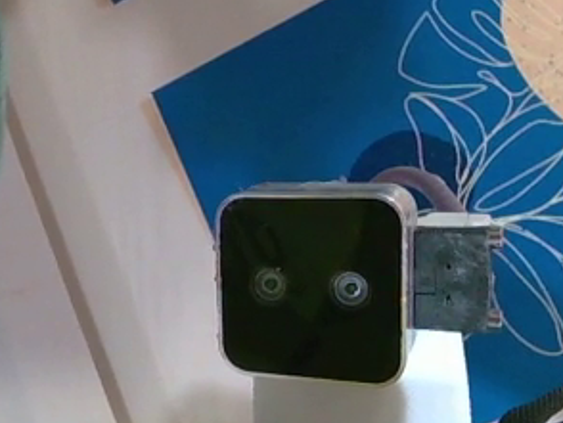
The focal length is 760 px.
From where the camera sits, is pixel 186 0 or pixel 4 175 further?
pixel 186 0

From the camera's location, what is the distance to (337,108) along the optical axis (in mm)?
731

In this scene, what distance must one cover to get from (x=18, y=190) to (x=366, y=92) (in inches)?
13.31

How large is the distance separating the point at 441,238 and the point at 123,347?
2.003 feet

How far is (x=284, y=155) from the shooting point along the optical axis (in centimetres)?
73.3

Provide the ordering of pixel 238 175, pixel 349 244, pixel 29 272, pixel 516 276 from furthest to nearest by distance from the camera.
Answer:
pixel 238 175, pixel 516 276, pixel 29 272, pixel 349 244

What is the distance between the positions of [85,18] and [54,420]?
1.470ft

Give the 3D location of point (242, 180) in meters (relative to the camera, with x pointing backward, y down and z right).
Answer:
(-0.737, -0.030, -0.040)

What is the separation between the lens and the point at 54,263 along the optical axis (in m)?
0.664

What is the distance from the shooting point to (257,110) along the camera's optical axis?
2.447ft

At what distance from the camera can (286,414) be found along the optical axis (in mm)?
177

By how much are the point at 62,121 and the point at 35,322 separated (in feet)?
0.897

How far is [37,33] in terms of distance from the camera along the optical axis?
80.7cm

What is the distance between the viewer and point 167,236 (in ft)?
2.433

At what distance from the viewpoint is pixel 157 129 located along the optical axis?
0.762 meters

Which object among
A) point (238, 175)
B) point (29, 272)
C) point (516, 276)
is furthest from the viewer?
point (238, 175)

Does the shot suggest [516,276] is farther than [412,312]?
Yes

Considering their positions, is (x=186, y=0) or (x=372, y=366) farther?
(x=186, y=0)

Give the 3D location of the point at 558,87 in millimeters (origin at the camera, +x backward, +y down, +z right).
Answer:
(-696, -110, 242)

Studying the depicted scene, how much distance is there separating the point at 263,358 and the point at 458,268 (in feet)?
0.153

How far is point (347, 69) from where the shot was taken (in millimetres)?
735

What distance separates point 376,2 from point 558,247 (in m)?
0.282

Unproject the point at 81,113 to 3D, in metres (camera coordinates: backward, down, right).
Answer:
(-0.781, -0.104, -0.212)
